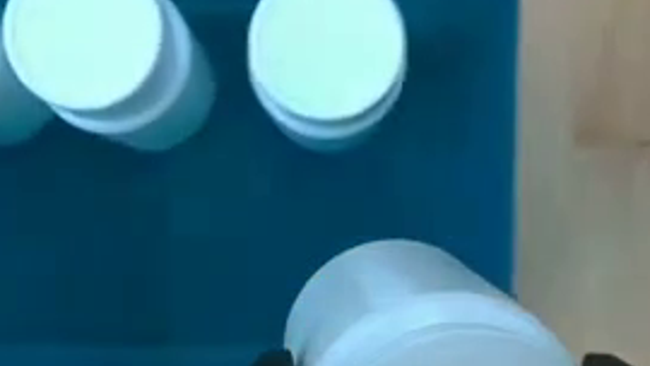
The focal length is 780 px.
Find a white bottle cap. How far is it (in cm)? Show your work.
Location: (328, 27)
Edge pixels: (249, 56), (405, 56)
Apparent size = 405 − 249 = 156 px
Real size ≈ 3.5 cm
Distance = focal length × real size / apparent size = 780 × 3.5 / 156 = 17.5 cm
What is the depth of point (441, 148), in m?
0.250
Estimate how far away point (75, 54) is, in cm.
17.2
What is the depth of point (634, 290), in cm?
25.8
